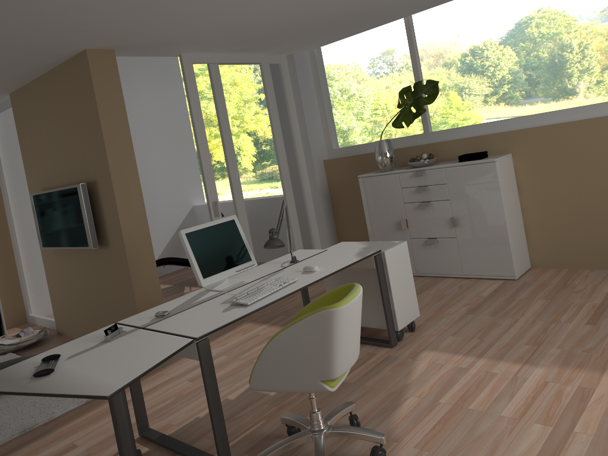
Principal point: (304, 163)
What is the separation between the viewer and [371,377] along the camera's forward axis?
329 centimetres

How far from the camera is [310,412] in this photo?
2514 millimetres

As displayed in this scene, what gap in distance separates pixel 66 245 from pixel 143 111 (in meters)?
3.41

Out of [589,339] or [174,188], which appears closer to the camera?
[589,339]

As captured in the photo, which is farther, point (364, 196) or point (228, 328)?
point (364, 196)

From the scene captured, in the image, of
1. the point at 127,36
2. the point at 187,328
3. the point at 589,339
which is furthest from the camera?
the point at 127,36

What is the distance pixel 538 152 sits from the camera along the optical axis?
470 cm

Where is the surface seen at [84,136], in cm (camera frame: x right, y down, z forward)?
(-192, -24, 456)

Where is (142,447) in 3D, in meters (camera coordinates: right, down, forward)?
(-0.91, 1.60, 2.94)

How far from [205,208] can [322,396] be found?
5291 millimetres

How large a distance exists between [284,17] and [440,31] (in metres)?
1.74

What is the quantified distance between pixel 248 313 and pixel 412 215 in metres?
2.84

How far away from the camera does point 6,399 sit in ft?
12.9

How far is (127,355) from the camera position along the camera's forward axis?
2.44m

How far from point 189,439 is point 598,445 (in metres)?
2.06

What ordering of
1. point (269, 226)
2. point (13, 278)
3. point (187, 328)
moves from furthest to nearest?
1. point (13, 278)
2. point (269, 226)
3. point (187, 328)

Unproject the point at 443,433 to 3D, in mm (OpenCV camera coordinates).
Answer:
(685, 1321, 2560)

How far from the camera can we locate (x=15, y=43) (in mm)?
3802

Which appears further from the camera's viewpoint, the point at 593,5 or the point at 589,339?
the point at 593,5

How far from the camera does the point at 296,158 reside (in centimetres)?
627

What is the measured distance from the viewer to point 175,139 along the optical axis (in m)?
8.25

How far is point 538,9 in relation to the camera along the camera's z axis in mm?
4631

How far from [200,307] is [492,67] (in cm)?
354
